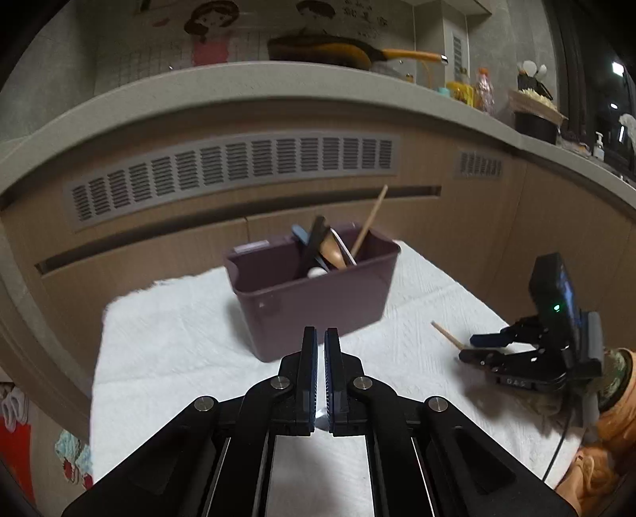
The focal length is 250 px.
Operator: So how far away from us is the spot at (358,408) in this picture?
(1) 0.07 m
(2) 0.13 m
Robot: 1
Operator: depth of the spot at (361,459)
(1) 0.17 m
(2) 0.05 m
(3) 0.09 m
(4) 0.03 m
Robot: 1
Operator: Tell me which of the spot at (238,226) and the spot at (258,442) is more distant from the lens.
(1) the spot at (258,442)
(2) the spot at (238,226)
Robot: 2
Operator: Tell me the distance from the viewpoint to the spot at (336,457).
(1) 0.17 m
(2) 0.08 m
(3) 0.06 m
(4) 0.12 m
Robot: 1
